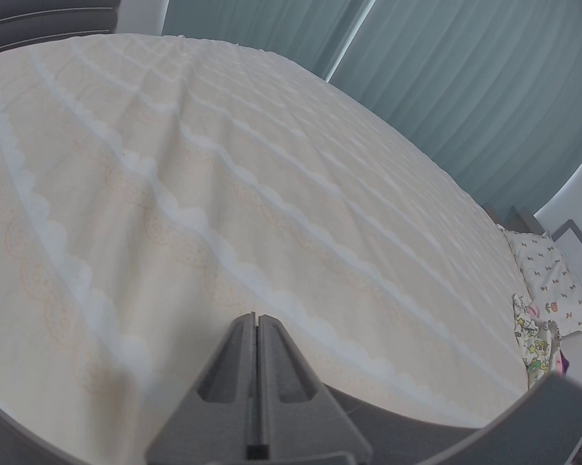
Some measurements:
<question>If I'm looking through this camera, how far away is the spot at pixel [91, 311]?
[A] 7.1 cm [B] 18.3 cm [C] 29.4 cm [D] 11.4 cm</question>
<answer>[A]</answer>
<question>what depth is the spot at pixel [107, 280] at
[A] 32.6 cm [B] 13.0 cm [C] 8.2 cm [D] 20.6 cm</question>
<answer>[C]</answer>
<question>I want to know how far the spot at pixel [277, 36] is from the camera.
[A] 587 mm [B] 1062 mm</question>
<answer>[B]</answer>
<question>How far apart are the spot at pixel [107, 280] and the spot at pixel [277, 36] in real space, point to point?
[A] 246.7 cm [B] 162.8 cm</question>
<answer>[B]</answer>
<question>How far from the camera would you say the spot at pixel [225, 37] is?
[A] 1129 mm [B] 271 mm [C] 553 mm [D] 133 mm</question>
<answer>[A]</answer>
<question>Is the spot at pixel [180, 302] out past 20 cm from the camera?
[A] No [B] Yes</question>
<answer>[A]</answer>
